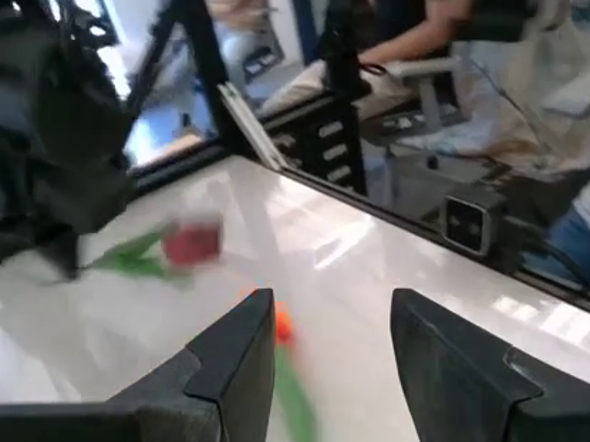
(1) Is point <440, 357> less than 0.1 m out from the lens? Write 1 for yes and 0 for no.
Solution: 1
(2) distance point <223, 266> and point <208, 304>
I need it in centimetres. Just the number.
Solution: 5.9
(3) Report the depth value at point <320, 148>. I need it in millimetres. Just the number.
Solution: 805
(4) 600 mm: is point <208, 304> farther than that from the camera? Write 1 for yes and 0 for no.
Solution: 0
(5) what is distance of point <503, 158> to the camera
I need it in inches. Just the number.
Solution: 88.3
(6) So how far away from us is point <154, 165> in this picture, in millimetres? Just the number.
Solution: 713
